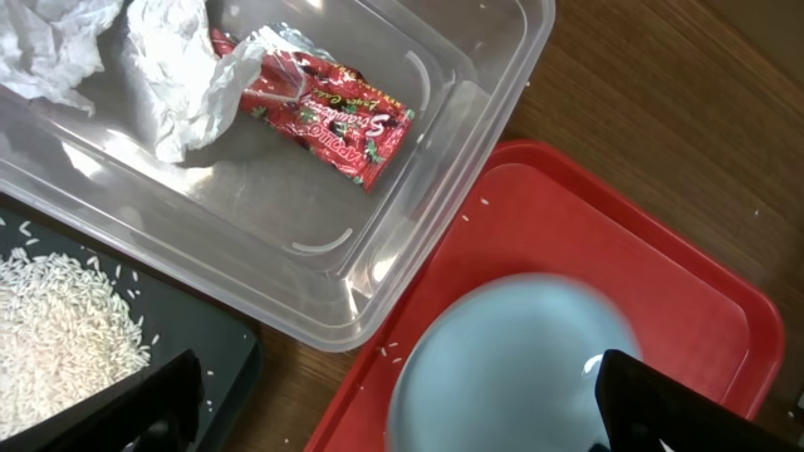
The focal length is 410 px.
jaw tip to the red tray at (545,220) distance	0.22 m
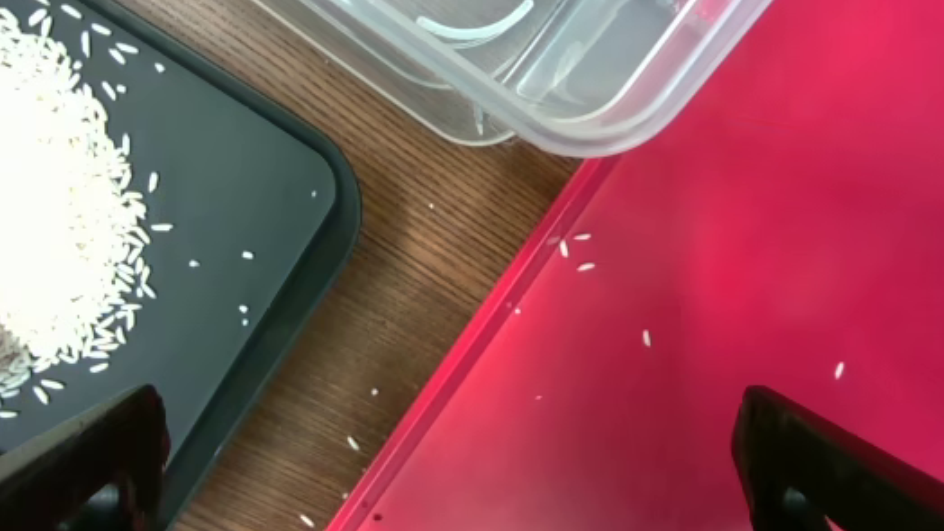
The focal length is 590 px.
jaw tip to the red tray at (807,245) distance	0.19 m
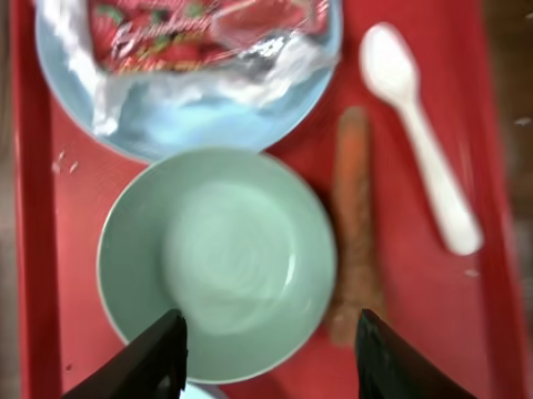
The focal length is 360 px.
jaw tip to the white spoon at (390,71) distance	0.20 m
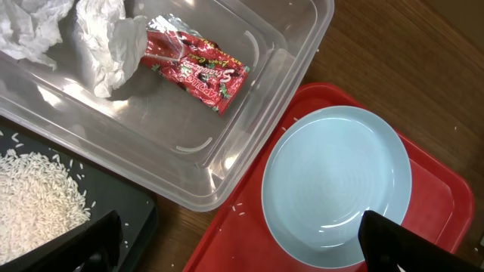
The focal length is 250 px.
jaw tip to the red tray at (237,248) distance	0.20 m
